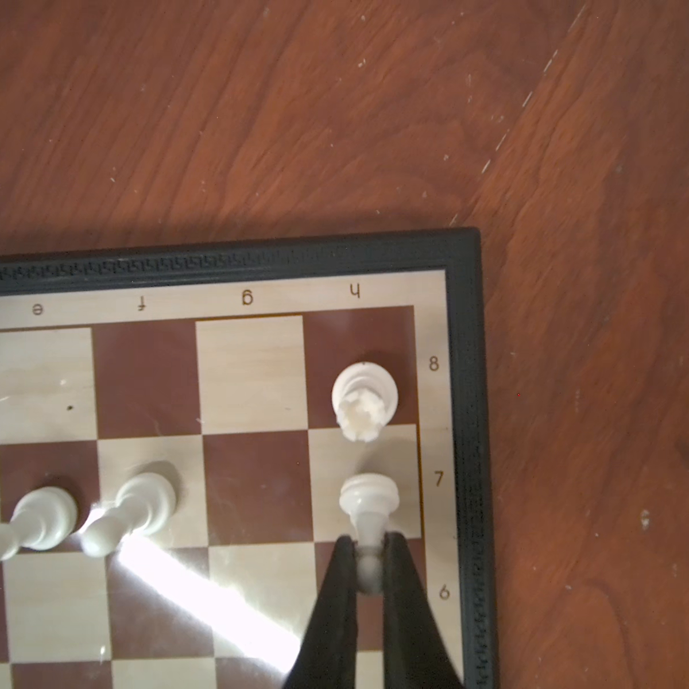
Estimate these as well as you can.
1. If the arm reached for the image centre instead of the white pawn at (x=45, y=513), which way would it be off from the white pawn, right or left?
right
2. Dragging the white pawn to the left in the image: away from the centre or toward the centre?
away from the centre
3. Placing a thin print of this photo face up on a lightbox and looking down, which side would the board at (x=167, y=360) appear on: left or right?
left
